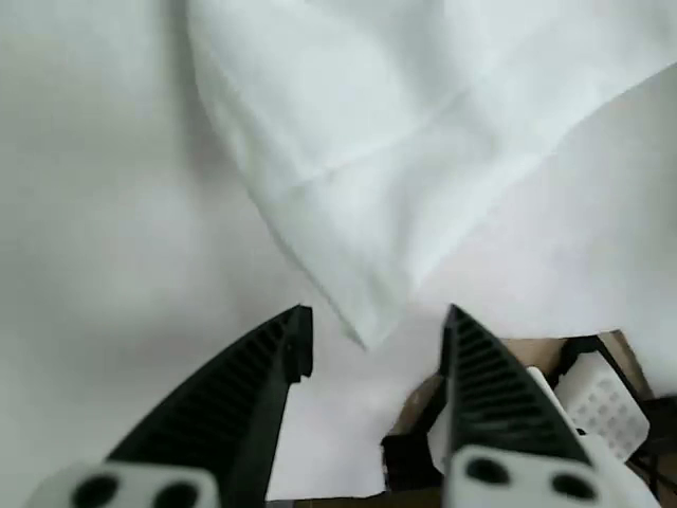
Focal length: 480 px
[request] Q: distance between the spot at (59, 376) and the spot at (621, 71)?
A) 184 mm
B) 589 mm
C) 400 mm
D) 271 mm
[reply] D) 271 mm
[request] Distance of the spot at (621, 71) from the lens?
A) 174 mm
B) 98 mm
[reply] A) 174 mm
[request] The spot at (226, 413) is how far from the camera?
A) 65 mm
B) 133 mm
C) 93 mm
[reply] C) 93 mm
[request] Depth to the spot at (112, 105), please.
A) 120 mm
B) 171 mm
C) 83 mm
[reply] B) 171 mm
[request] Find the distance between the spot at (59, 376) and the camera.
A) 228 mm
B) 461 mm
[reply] A) 228 mm
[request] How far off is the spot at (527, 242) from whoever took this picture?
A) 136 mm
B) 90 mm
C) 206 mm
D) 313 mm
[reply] C) 206 mm
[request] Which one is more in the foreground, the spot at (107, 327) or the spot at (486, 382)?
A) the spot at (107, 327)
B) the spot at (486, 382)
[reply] B) the spot at (486, 382)
